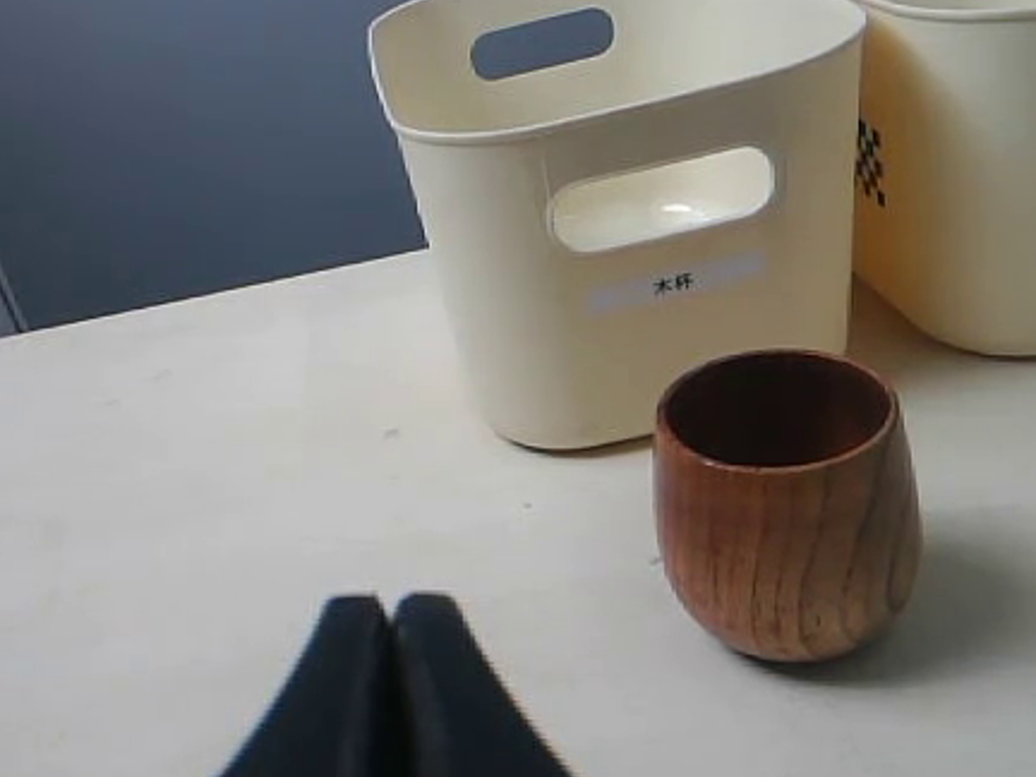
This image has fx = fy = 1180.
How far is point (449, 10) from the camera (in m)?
0.619
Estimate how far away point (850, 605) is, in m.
0.351
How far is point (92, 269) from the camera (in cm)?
109.3
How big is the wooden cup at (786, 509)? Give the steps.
Actual size: about 10.4 cm
Opposite edges: (786, 351), (786, 663)
Size in the image = 663 - 351 = 312 px
